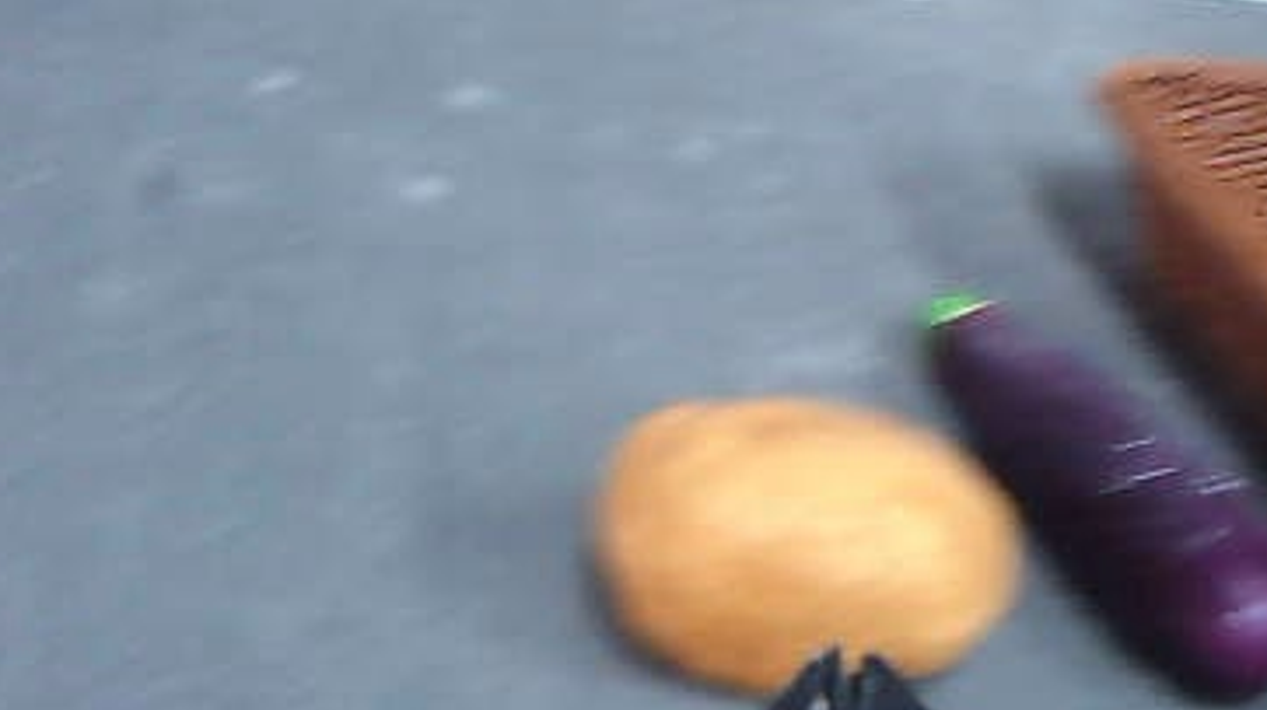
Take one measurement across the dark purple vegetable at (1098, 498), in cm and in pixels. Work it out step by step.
Actual size ≈ 4.0 cm
Endpoints: (1048, 539), (1174, 439)
Size in the image = √((1174 - 1048)² + (539 - 439)²) = 161 px
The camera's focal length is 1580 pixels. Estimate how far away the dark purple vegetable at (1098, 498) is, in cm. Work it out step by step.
Distance = focal length · actual size / size in the image = 1580 · 4.0 / 161 = 39.3 cm
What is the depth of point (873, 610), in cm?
32.1
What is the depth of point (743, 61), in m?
0.63
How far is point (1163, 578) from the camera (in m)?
0.36
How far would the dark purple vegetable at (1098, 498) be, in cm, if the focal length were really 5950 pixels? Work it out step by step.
Distance = focal length · actual size / size in the image = 5950 · 4.0 / 161 = 147.8 cm
